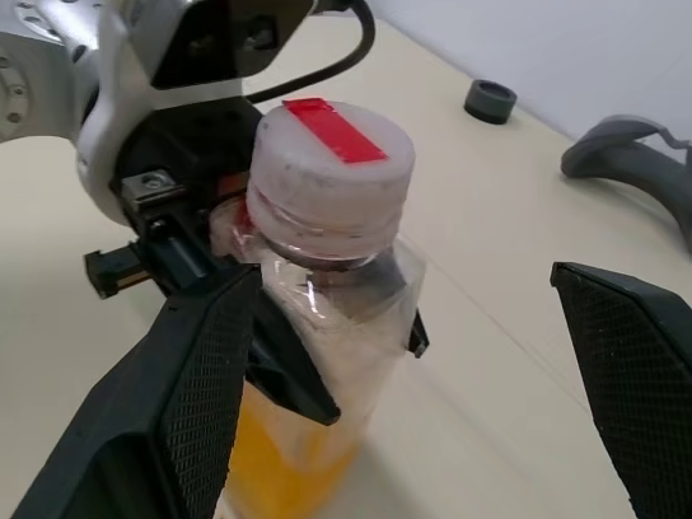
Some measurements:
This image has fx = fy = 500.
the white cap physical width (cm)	3.9
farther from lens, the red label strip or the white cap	red label strip
